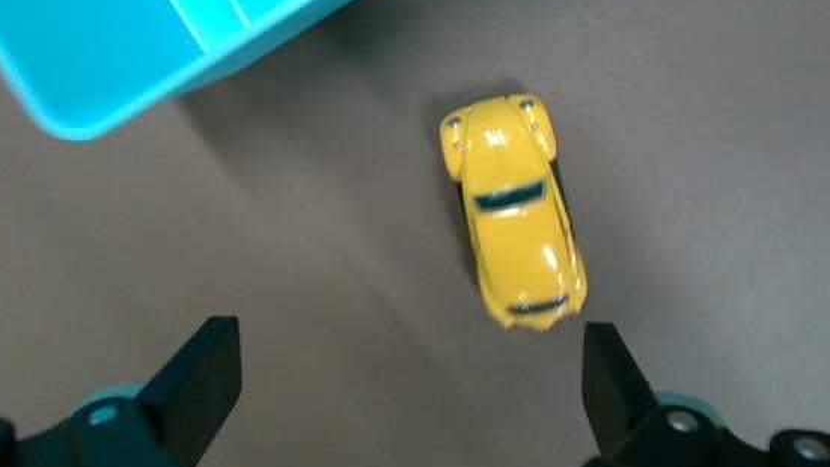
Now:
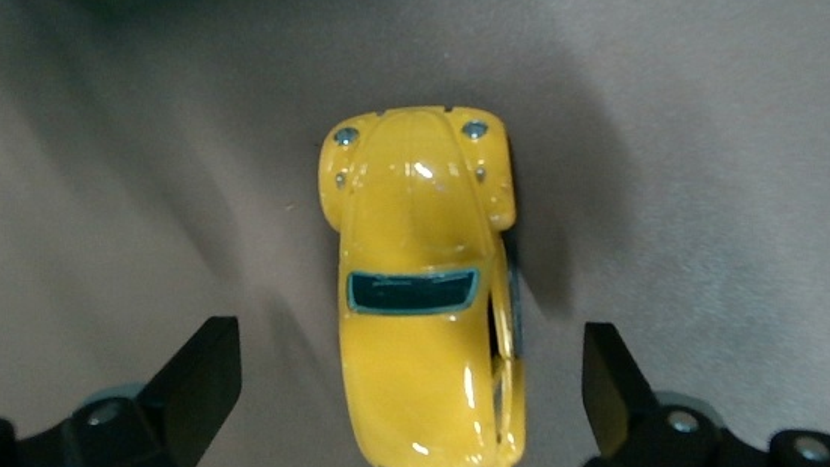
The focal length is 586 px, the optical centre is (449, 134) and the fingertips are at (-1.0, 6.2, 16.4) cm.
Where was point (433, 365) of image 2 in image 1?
[529, 234]
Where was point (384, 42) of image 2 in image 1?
[461, 66]
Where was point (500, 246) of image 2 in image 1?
[550, 170]
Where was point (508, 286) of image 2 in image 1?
[559, 192]
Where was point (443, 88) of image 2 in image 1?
[499, 87]
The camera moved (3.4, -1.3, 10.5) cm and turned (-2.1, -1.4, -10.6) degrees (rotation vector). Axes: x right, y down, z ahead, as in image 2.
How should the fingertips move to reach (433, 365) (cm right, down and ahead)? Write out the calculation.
Match in image 1: (529, 234)
Lens distortion: small
Without the rotation = (529, 234) rotated by (2.1, 1.4, 10.6) degrees = (525, 227)
Parallax in y = 227 - 365 = -138 px
Pixels from centre = 227 - 134 = 93 px
Depth = (focal length · move down - pixels from centre · move ahead) / parallax = (586 · (-1.3) - 93 · 10.5) / (-138) = (-761.8 - 976.5) / (-138) = -1738.3 / (-138) = 12.6 cm
Right of the camera = (x - centre x) · depth / focal length = (433 - 449) · 12.6 / 586 = -0.3 cm
Down from the camera = (y - centre y) · depth / focal length = (365 - 134) · 12.6 / 586 = 5.0 cm
From the fingertips = (right, down, depth) - fingertips = (-0.3, 5.0, 12.6) - (-1.0, 6.2, 16.4) = (0.7, -1.2, -3.8) cm
Is that point where the fingertips would close? maybe
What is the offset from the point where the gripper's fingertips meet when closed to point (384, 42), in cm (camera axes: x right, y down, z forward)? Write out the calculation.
Match in image 1: (461, 66)
Lens distortion: small
Without the rotation = (461, 66) rotated by (2.1, 1.4, 10.6) degrees = (490, 49)
Parallax in x = 490 - 384 = 106 px
Pixels from centre = 490 - 449 = 41 px
Depth = (focal length · move right - pixels from centre · move ahead) / parallax = (586 · 3.4 - 41 · 10.5) / 106 = (1992.4 - 430.5) / 106 = 1561.9 / 106 = 14.7 cm
Right of the camera = (x - centre x) · depth / focal length = (384 - 449) · 14.7 / 586 = -1.6 cm
Down from the camera = (y - centre y) · depth / focal length = (42 - 134) · 14.7 / 586 = -2.3 cm
From the fingertips = (right, down, depth) - fingertips = (-1.6, -2.3, 14.7) - (-1.0, 6.2, 16.4) = (-0.6, -8.5, -1.7) cm
Is that point where the fingertips would close? no
